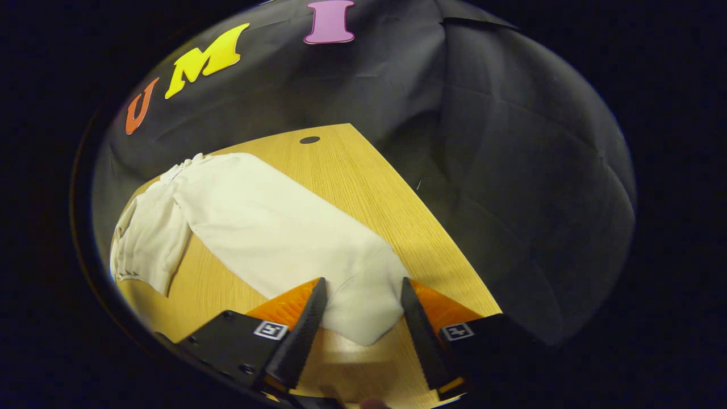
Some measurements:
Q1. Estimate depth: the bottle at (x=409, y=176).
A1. bottle not visible

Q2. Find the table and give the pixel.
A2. (x=368, y=188)

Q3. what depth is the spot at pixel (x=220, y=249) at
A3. 15.1cm

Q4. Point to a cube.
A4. not visible

